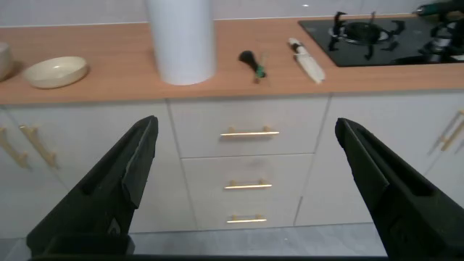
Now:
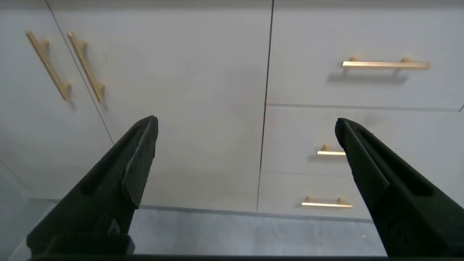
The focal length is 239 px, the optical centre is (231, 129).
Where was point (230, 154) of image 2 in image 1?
[164, 190]
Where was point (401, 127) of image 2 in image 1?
[281, 164]
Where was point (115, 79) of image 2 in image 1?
[62, 149]
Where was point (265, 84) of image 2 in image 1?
[175, 146]
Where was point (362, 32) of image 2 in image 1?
[229, 115]
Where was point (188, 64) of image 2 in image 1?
[115, 138]
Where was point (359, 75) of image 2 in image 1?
[238, 137]
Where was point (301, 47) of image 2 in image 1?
[192, 124]
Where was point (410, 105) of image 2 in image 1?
[281, 152]
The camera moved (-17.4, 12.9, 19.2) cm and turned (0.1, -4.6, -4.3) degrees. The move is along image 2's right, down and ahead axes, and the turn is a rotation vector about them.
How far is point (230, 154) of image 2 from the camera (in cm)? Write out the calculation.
In image 1: (164, 190)
Lens distortion: small
Without the rotation = (164, 190) rotated by (-0.1, 4.6, 4.3) degrees = (180, 185)
Parallax in x = 180 - 230 = -50 px
Pixels from centre = 180 - 231 = -51 px
Depth = (focal length * move right - pixels from centre * move ahead) / parallax = (239 * (-17.4) - (-51) * 19.2) / (-50) = (-4158.6 - (-979.2)) / (-50) = -3179.4 / (-50) = 63.6 cm
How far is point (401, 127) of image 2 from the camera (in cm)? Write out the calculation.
In image 1: (281, 164)
Lens distortion: small
Without the rotation = (281, 164) rotated by (-0.1, 4.6, 4.3) degrees = (299, 170)
Parallax in x = 299 - 401 = -102 px
Pixels from centre = 299 - 231 = 68 px
Depth = (focal length * move right - pixels from centre * move ahead) / parallax = (239 * (-17.4) - 68 * 19.2) / (-102) = (-4158.6 - 1305.6) / (-102) = -5464.2 / (-102) = 53.6 cm
